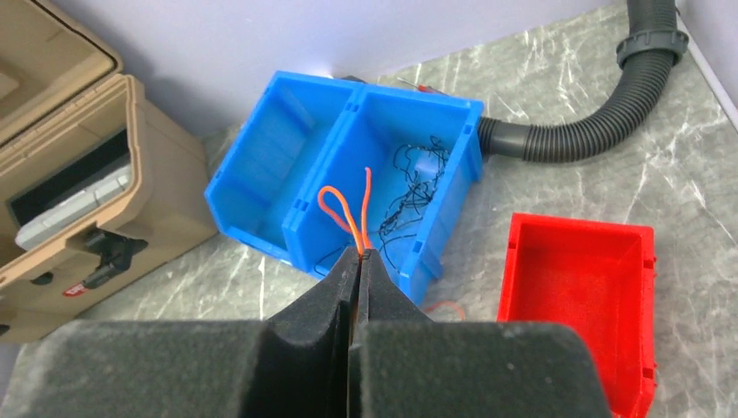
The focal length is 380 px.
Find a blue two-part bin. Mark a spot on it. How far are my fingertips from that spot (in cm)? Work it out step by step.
Where the fingertips would meet: pixel (361, 254), depth ≈ 14.9 cm
Blue two-part bin: pixel (308, 117), depth ≈ 60.2 cm
Ahead = object depth - fingertip depth = 60.2 - 14.9 = 45.3 cm
Right of the fingertips ≈ -10.1 cm
Down from the fingertips ≈ -16.2 cm
Distance = √(ahead² + right² + down²) = √(45.3² + (-10.1)² + (-16.2)²) = 49.2 cm
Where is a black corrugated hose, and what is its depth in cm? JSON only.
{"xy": [652, 48], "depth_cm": 42.2}
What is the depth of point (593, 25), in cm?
51.8
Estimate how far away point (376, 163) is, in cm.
52.9
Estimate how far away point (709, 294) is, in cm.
36.2
